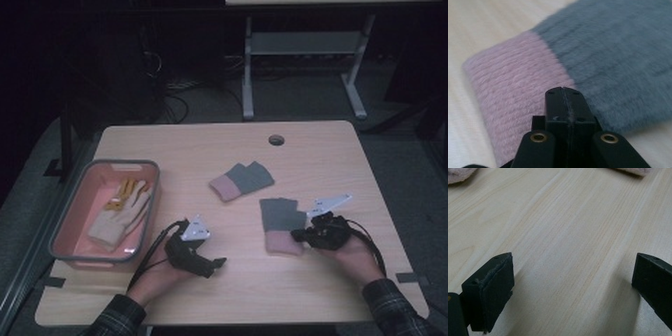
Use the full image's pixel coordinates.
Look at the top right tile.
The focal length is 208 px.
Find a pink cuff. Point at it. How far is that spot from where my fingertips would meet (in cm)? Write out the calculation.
Where the fingertips would meet: at (557, 100), depth ≈ 11.2 cm
Pink cuff: at (516, 84), depth ≈ 11.4 cm
Ahead = object depth − fingertip depth = 11.4 − 11.2 = 0.2 cm
Right of the fingertips ≈ -2.2 cm
Down from the fingertips ≈ -0.9 cm
Straight-line distance = √(ahead² + right² + down²) = √(0.2² + (-2.2)² + (-0.9)²) = 2.4 cm
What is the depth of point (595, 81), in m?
0.110
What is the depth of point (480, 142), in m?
0.123
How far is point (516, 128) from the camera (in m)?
0.098
